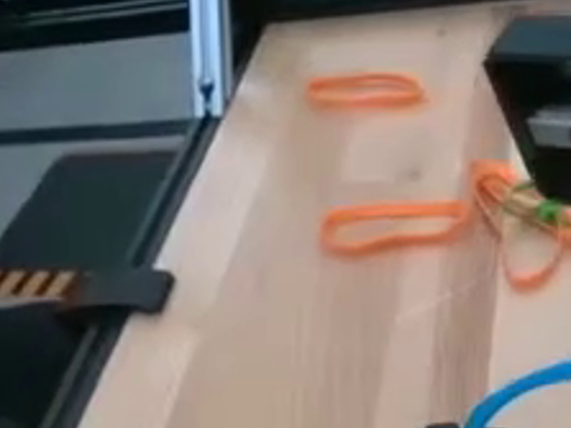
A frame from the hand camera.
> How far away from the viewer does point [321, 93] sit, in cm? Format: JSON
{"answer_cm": 53.1}
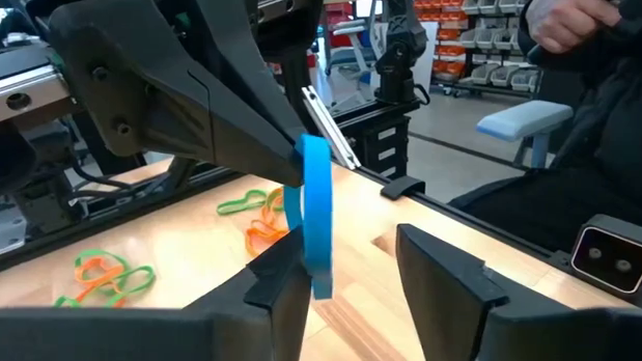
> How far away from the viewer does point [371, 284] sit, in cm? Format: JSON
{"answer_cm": 29.5}
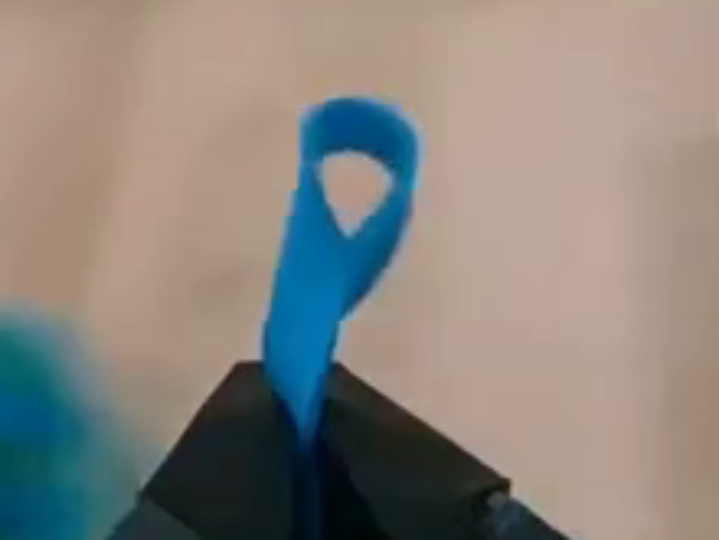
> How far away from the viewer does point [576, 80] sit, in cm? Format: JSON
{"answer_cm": 27.3}
